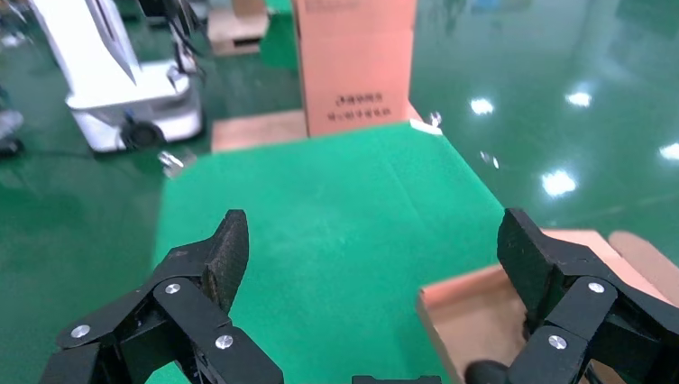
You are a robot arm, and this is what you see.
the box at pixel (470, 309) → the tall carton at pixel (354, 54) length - 1049 mm
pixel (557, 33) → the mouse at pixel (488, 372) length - 3075 mm
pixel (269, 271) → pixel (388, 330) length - 198 mm
